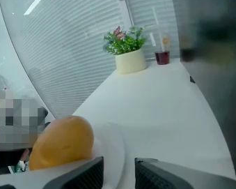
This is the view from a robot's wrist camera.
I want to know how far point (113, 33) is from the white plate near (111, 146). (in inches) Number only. 15.0
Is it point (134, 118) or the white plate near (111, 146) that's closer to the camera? white plate near (111, 146)
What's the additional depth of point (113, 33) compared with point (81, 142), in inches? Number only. 10.7
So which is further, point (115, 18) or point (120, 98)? point (115, 18)
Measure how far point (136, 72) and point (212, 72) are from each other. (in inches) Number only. 11.8
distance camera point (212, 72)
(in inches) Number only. 4.2
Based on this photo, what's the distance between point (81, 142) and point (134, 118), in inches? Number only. 4.2
